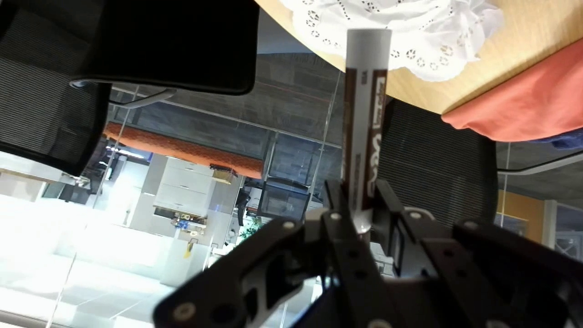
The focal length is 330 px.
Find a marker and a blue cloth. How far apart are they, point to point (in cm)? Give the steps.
Marker: at (369, 41), depth ~ 12.6 cm
Blue cloth: at (567, 141), depth ~ 51.9 cm
Gap in the image plane ~ 39.6 cm
Depth gap = 51.9 - 12.6 = 39.3 cm
Distance = sqrt(gap in the image plane**2 + depth gap**2) = sqrt(39.6**2 + 39.3**2) = 55.8 cm
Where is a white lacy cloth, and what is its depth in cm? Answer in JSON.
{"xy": [442, 28], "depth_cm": 35.2}
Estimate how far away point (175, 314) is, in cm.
8.1
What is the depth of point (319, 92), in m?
2.672
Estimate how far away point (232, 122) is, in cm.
429.1
